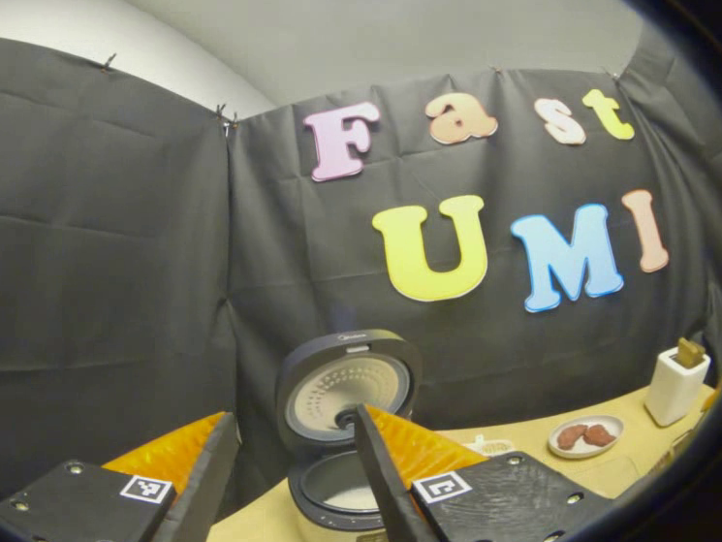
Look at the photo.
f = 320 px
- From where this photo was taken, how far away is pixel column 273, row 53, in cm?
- approximately 214.5 centimetres
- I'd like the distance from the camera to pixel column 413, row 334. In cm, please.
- approximately 90.6 centimetres
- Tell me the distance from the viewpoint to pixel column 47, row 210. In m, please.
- approximately 0.456 metres
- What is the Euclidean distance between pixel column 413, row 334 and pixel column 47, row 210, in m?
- approximately 1.103 metres
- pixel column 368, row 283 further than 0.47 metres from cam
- yes
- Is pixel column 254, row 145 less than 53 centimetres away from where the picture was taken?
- no
